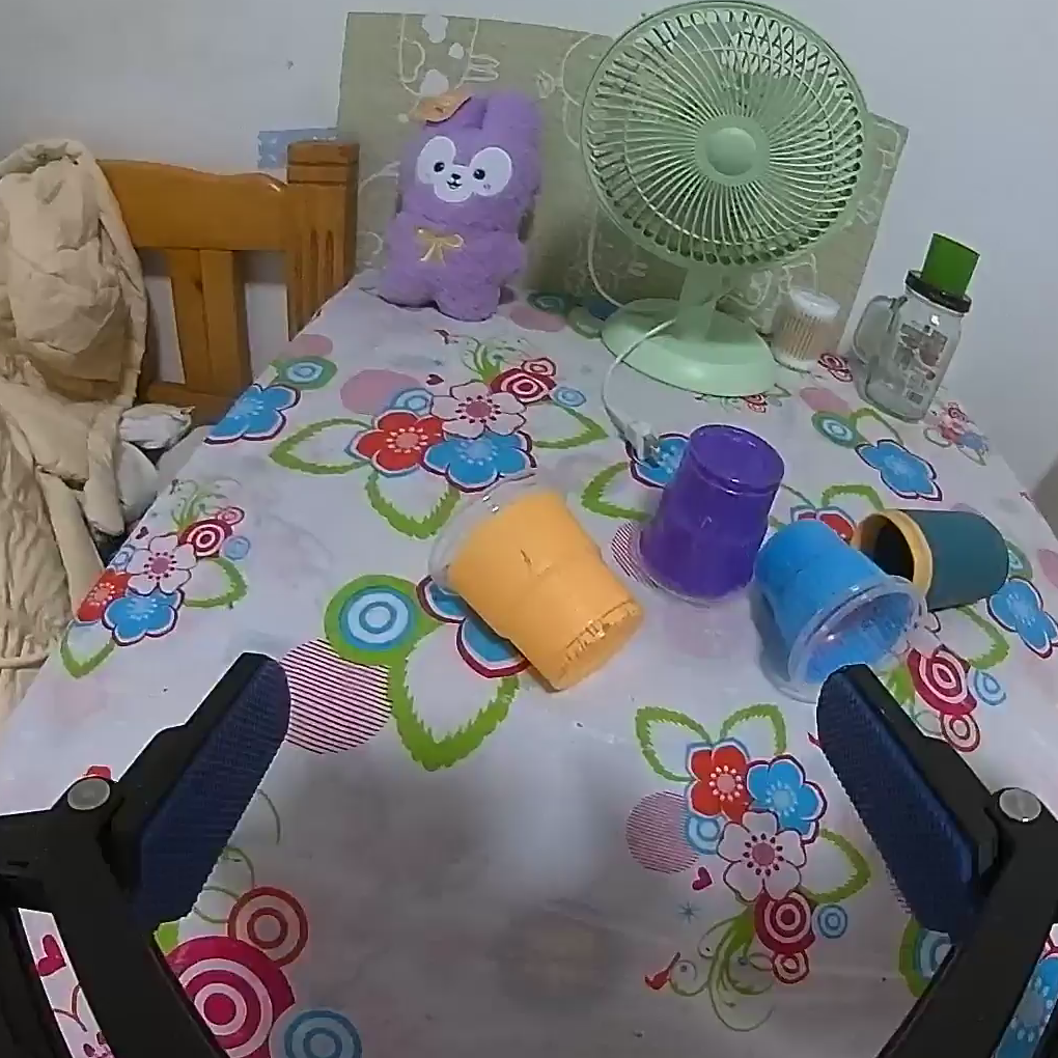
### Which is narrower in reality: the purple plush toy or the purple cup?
purple cup

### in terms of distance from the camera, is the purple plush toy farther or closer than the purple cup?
farther

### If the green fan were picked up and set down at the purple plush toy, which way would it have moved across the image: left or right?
left

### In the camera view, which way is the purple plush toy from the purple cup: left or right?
left

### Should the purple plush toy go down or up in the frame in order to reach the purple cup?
down

